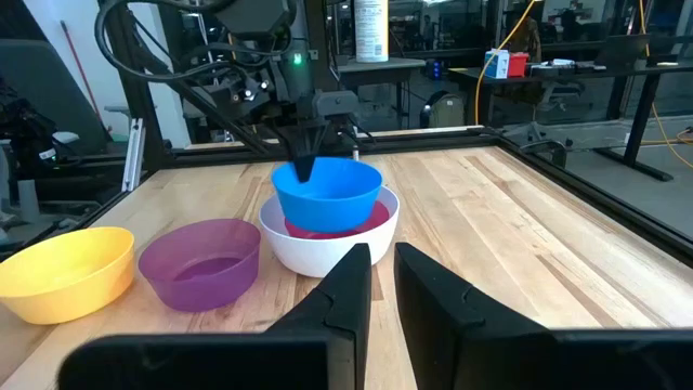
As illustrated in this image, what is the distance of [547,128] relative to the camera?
11.519ft

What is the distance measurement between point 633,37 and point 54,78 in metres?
3.360

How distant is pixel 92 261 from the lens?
39.9cm

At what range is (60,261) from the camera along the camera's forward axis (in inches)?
15.19

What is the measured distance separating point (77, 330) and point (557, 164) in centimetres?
74.1

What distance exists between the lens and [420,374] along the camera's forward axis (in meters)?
0.081

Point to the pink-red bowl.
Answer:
(373, 220)

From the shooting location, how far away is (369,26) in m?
1.118

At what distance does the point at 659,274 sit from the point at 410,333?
405mm

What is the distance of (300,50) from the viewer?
1.178 ft

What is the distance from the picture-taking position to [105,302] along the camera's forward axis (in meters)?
0.346

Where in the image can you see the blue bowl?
(327, 195)

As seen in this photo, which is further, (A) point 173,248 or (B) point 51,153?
(B) point 51,153

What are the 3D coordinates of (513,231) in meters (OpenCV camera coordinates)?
(0.204, 0.043, 0.444)

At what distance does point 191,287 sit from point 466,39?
357.5 cm

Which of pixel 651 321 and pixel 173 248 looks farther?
pixel 173 248

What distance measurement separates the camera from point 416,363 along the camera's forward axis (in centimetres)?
8.4

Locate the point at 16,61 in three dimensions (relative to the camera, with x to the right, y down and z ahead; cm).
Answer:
(-135.4, -54.7, 141.2)

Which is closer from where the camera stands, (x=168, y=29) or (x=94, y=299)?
(x=94, y=299)
